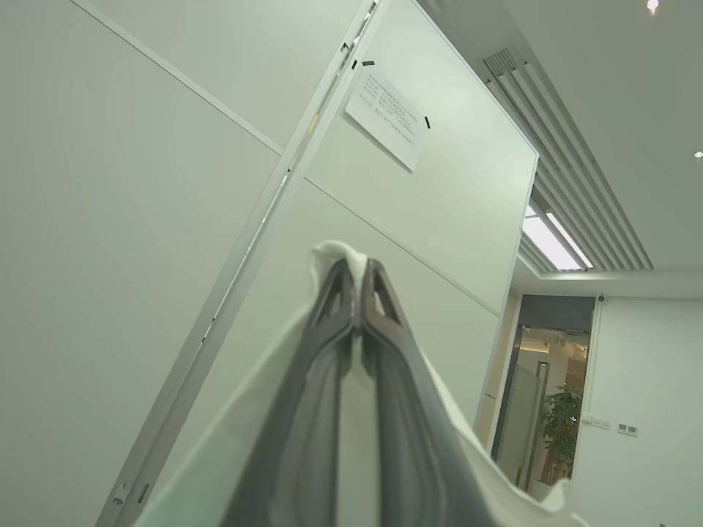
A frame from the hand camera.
1. Which sits further from the lens, the spot at (14, 346) or the spot at (451, 121)?
Comparing the spot at (14, 346) and the spot at (451, 121), the more distant object is the spot at (451, 121).
2. Find the depth of the wall near (61, 219). Answer in cm.
The wall near (61, 219) sits 58.9 cm from the camera.
3. Compare the spot at (434, 99) with the spot at (37, 203): which one is closer to the camera?
Between the spot at (434, 99) and the spot at (37, 203), the one closer to the camera is the spot at (37, 203).
4. camera to the spot at (86, 110) distance pls
Answer in cm.
The estimated depth of the spot at (86, 110) from the camera is 60.6 cm.
5. How far away from the viewer does the spot at (190, 32) sit in cm?
From the viewpoint of this photo, the spot at (190, 32) is 70.4 cm away.
6. If I'm looking through this camera, how far away is the spot at (26, 85) in cm?
Along the camera's viewing axis, the spot at (26, 85) is 55.0 cm out.
7. In the actual world, the spot at (26, 85) is how far from the wall near (61, 219) in cm?
The Euclidean distance from the spot at (26, 85) to the wall near (61, 219) measures 22.9 cm.
8. Calculate the distance from the spot at (86, 110) to the spot at (37, 203). Answer in cm.
The spot at (86, 110) and the spot at (37, 203) are 18.5 cm apart.
